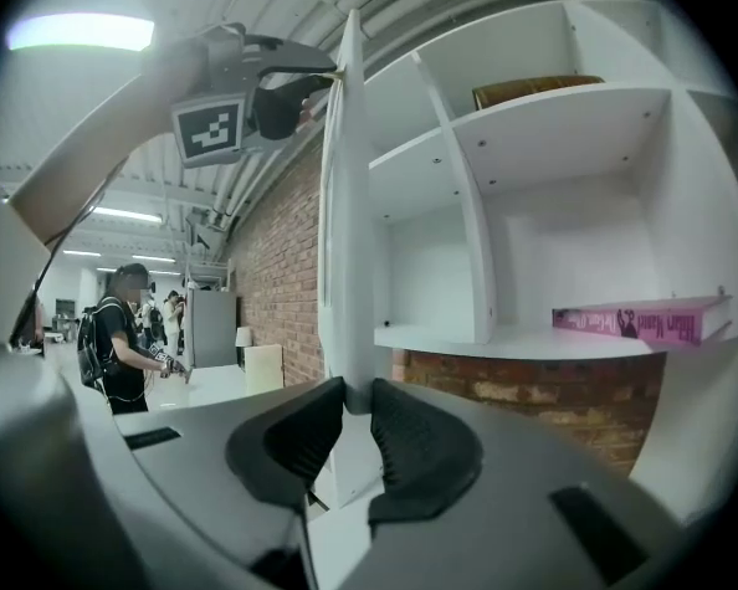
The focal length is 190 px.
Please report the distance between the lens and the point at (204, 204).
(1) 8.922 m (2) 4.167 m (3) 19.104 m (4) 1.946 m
(4)
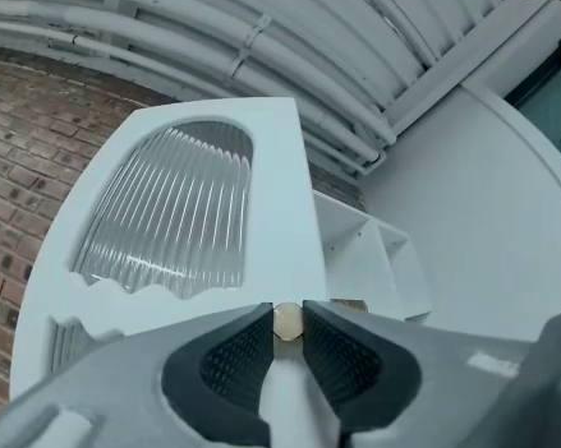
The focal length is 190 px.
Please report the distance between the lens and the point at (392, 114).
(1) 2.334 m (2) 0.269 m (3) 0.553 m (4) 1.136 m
(4)
